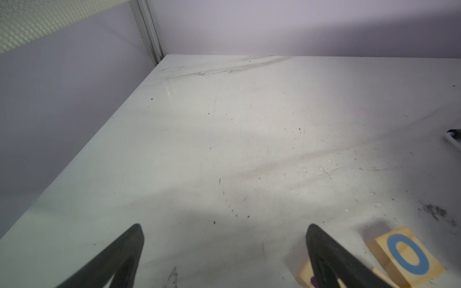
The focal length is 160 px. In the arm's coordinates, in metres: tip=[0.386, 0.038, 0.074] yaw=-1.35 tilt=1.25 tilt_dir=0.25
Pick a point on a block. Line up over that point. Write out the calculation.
Block: pixel (410, 265)
Where the gripper would land: (231, 257)
Gap right in the picture ≈ 0.127 m
Gap up in the picture ≈ -0.008 m
Picture right, in the arm's axes = (cos(yaw), sin(yaw)) = (cos(-1.35), sin(-1.35)) = (0.219, -0.976)
Picture up, in the arm's axes = (-sin(yaw), cos(yaw)) = (0.976, 0.219)
Move = gap right · picture right + gap up · picture up = 0.127 · (0.219, -0.976) + (-0.008) · (0.976, 0.219) = (0.020, -0.126) m
New position = tip + move = (0.386, 0.038) + (0.020, -0.126) = (0.406, -0.088) m
Distance to move = √(0.020² + (-0.126)²) = 0.128 m
Lined up before moving (within 0.02 m)? 0.128 ≥ 0.02, so no
